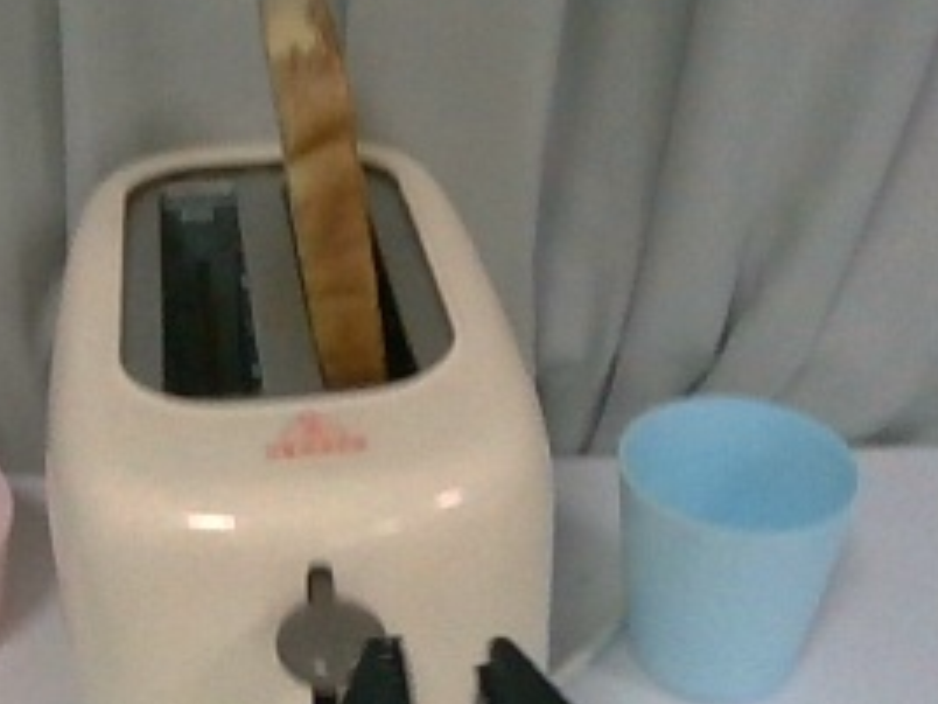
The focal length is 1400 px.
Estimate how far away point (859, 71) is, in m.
0.463
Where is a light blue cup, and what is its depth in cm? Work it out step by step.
Pixel: (736, 485)
Edge pixels: (738, 397), (738, 702)
Size in pixels = 702 − 397 = 305 px
Actual size ≈ 10.3 cm
Depth = focal length × actual size / size in pixels = 1400 × 10.3 / 305 = 47.3 cm
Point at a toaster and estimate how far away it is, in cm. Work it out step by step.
Pixel: (232, 495)
Edge pixels: (57, 557), (550, 526)
Size in pixels = √((550 − 57)² + (557 − 526)²) = 494 px
Actual size ≈ 11.8 cm
Depth = focal length × actual size / size in pixels = 1400 × 11.8 / 494 = 33.4 cm
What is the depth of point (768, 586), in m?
0.433
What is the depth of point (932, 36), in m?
0.455
